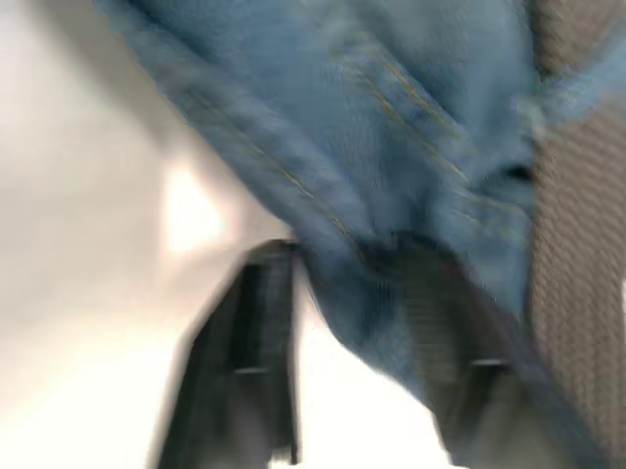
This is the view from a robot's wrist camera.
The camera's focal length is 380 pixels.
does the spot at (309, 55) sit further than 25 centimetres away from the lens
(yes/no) no
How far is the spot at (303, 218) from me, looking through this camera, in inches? 3.9 inches
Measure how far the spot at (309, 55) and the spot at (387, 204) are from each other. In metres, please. 0.048 metres
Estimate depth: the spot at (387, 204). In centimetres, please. 10.8 centimetres
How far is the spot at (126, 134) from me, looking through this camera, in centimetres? 12.9 centimetres
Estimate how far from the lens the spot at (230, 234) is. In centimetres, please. 13.9 centimetres
